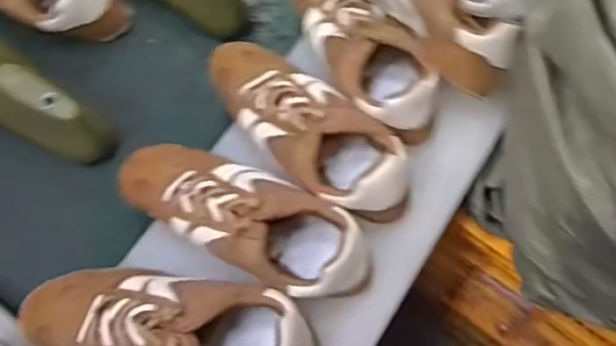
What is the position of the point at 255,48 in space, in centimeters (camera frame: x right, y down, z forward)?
(-5.6, -14.0, 72.8)

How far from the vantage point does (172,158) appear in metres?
0.634

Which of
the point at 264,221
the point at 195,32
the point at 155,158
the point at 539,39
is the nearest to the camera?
the point at 539,39

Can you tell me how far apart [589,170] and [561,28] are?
113 millimetres

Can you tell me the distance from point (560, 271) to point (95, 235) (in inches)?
19.69

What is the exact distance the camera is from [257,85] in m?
0.659

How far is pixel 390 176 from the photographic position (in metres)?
0.593

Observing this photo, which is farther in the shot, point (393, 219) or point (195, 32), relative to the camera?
point (195, 32)

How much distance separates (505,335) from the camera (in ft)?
3.446

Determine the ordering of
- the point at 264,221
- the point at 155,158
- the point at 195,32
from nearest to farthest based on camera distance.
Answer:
the point at 264,221 → the point at 155,158 → the point at 195,32

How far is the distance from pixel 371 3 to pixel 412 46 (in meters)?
0.069

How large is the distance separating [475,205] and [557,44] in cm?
28.6

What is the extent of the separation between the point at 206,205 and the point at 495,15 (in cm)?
35.3

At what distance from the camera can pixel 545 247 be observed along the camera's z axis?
0.617m

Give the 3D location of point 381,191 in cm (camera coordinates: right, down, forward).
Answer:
(7.0, 1.7, 59.2)

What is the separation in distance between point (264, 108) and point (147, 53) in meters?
0.225

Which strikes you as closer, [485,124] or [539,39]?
[539,39]

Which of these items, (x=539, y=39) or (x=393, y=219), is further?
(x=393, y=219)

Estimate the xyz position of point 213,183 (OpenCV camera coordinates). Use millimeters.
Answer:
(-86, 9, 624)

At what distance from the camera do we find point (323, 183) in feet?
1.999

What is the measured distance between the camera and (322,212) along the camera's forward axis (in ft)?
1.924

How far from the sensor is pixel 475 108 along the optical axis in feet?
2.157

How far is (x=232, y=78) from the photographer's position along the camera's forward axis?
680mm
